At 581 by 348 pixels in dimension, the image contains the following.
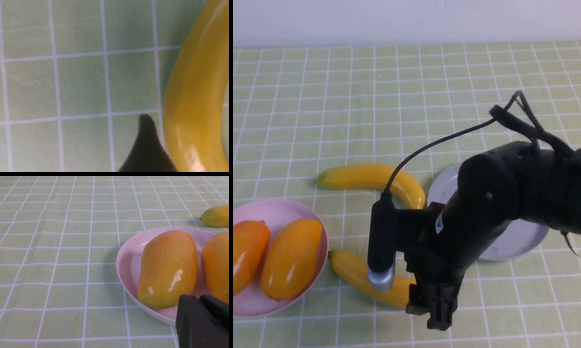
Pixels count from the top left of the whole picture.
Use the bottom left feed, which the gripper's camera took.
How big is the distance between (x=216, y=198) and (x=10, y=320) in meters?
0.47

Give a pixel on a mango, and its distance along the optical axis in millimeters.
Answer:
[168,267], 233 millimeters

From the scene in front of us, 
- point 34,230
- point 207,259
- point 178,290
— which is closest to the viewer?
point 178,290

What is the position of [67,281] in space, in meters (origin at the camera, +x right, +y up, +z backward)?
(-0.063, -0.023, -0.298)

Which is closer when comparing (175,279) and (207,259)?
(175,279)

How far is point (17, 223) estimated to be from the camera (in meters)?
0.41

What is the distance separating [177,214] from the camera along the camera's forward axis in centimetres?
43.6

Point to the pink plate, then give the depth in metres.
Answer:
(125, 266), 0.311 metres

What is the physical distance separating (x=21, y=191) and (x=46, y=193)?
0.06 meters

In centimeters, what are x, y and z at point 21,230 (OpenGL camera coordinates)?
(-16.5, 6.2, -39.3)

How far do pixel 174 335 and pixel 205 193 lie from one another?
0.39 meters

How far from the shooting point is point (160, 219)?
42.1cm

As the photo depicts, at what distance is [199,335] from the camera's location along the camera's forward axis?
0.07 meters

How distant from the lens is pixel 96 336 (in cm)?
23.6

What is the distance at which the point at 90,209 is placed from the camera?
453mm

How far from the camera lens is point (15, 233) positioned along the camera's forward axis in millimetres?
386

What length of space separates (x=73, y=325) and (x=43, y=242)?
17.4 centimetres

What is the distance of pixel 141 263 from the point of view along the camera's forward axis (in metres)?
0.27

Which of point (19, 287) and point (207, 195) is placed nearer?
point (19, 287)
